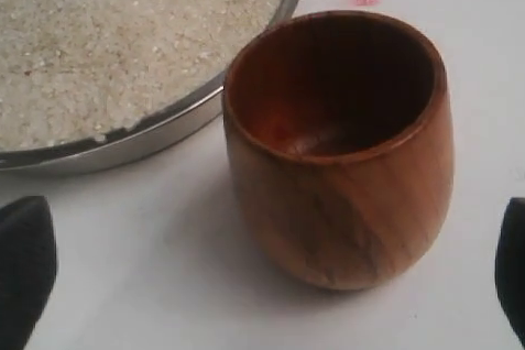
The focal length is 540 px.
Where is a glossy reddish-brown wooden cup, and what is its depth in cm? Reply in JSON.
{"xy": [336, 101], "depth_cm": 20.7}
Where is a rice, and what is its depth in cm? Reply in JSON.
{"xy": [98, 18], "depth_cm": 26.4}
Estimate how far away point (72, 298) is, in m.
0.211
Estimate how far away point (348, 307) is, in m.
0.193
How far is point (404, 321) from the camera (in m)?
0.186
